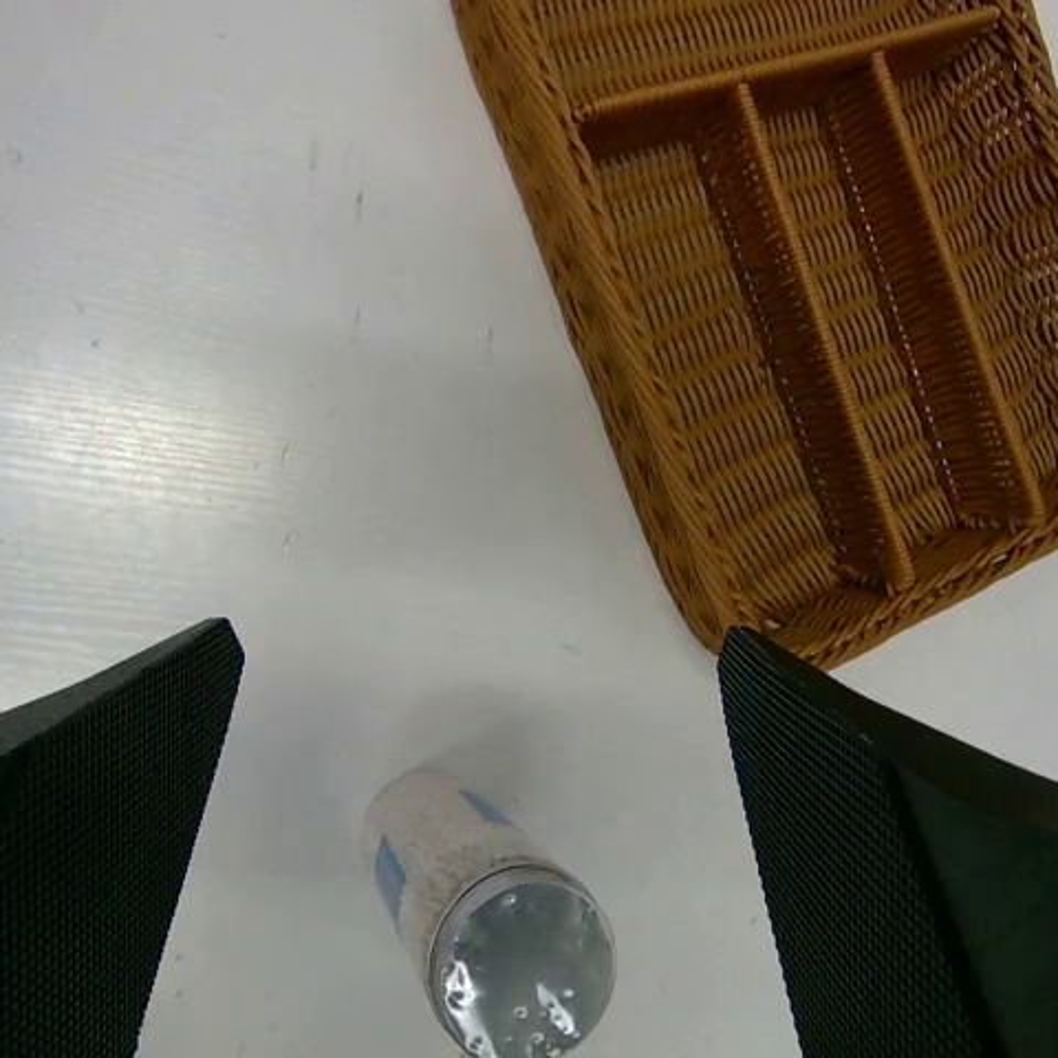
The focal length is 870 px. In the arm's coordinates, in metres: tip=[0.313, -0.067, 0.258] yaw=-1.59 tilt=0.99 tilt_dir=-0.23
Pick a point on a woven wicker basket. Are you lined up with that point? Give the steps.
Woven wicker basket: at (836, 424)
Where the gripper would land if it went straight down: (329, 613)
Gap right in the picture ≈ 0.238 m
Gap up in the picture ≈ 0.094 m
Picture right, in the arm's axes = (cos(yaw), sin(yaw)) = (cos(-1.59), sin(-1.59)) = (-0.019, -1.000)
Picture up, in the arm's axes = (-sin(yaw), cos(yaw)) = (1.000, -0.019)
Move = gap right * picture right + gap up * picture up = 0.238 * (-0.019, -1.000) + 0.094 * (1.000, -0.019) = (0.089, -0.240) m
Target = tip + move = (0.313, -0.067) + (0.089, -0.240) = (0.402, -0.307) m
Length of the move = sqrt(0.089^2 + (-0.240)^2) = 0.256 m
Lined up (within 0.02 m)? 0.256 >= 0.02, so no
